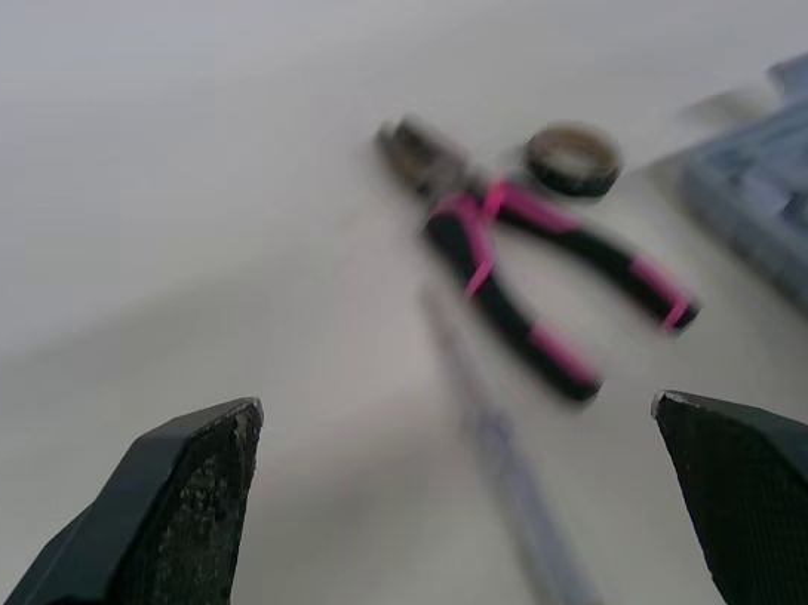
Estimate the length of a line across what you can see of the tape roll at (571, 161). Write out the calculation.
True size ≈ 4.3 cm
Edges: (525, 161), (620, 161)
Size in the image = 620 - 525 = 95 px
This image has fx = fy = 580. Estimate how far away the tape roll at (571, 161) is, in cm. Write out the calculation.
Distance from the camera = focal length · true size / size in the image = 580 · 4.3 / 95 = 26.3 cm
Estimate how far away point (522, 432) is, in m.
0.184
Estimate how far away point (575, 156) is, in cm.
26.3
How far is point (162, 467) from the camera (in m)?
0.068
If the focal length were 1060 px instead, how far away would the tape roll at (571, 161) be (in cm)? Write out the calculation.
Distance from the camera = focal length · true size / size in the image = 1060 · 4.3 / 95 = 48.0 cm
